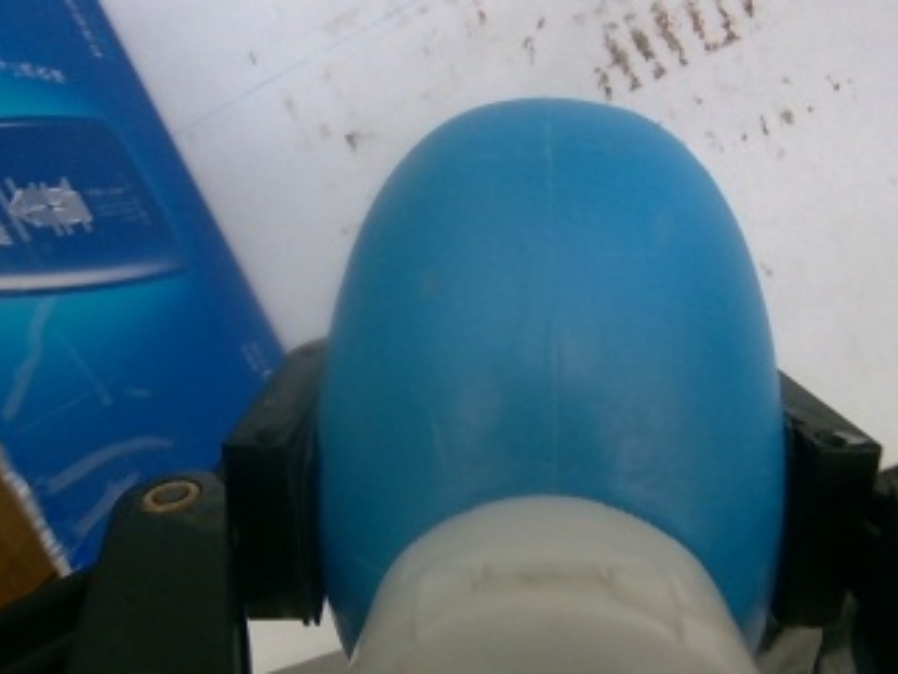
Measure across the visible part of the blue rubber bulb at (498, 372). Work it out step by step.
Real size: about 5.8 cm
Opposite edges: (327, 378), (773, 365)
Apparent size = sqrt((773 - 327)^2 + (378 - 365)^2) = 446 px
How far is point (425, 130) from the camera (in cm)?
28.2
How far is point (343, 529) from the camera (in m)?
0.075
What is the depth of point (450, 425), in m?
0.070
